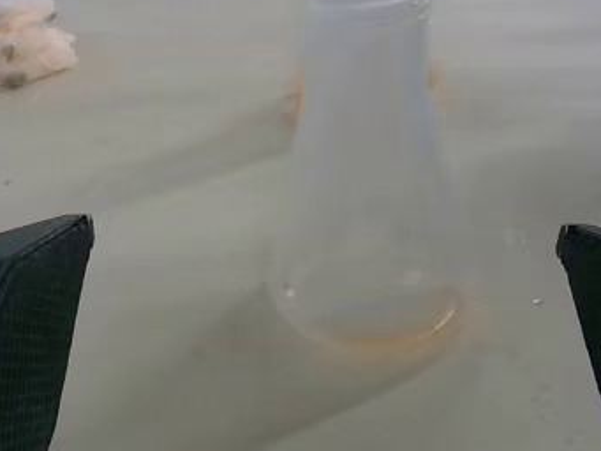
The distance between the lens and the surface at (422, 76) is 9 in.
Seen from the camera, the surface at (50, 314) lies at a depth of 3 in.
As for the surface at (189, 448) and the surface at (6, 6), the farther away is the surface at (6, 6).
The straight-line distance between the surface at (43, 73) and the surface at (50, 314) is 23 in.
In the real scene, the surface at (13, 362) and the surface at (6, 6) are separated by 23 in, point to point.
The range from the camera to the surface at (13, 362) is 3 in.
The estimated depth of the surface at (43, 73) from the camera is 24 in.
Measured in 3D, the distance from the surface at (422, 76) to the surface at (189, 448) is 6 in.
